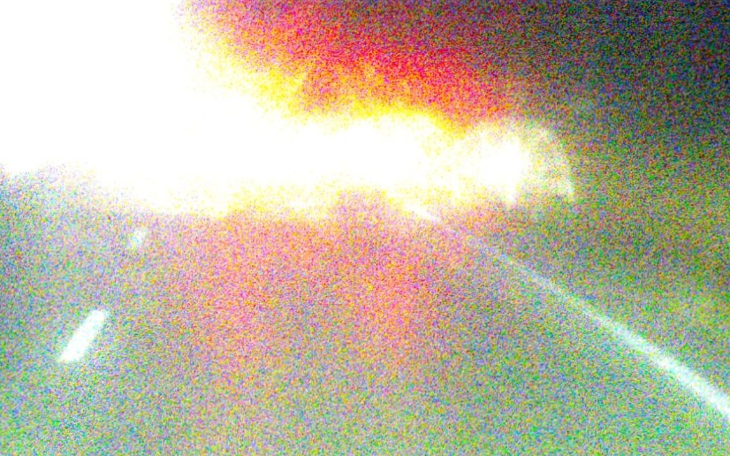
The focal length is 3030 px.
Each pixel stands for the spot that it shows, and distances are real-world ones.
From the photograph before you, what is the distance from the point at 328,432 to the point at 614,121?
28.9m

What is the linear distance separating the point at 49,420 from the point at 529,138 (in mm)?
23305

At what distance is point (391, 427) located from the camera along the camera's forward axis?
14136mm

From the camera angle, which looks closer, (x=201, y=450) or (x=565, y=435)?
(x=201, y=450)

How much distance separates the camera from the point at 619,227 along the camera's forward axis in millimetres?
30674

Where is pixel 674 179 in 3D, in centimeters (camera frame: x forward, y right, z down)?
(3561, 364, -56)

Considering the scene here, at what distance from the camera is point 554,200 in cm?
3707

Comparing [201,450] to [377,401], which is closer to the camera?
[201,450]

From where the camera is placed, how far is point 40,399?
15.6 meters

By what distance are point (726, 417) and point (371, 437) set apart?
2.29 metres

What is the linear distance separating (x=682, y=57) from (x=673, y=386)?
110 feet

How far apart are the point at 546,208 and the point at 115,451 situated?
79.2 ft

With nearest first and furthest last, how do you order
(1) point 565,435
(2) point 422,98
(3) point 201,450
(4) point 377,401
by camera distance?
1. (3) point 201,450
2. (1) point 565,435
3. (4) point 377,401
4. (2) point 422,98

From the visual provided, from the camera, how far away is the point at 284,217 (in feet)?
98.9

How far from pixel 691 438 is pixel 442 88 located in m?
16.5

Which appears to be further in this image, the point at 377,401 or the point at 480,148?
the point at 480,148

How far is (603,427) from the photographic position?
559 inches

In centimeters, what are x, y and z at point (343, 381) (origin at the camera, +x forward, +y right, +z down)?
(1686, -12, 85)

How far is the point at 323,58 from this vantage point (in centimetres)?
3026

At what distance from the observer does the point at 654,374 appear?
55.0 feet

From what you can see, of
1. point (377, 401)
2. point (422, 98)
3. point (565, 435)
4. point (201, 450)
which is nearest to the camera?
point (201, 450)

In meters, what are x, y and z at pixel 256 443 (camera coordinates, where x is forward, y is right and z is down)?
(13.68, -0.49, 0.97)

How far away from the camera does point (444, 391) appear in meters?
15.9
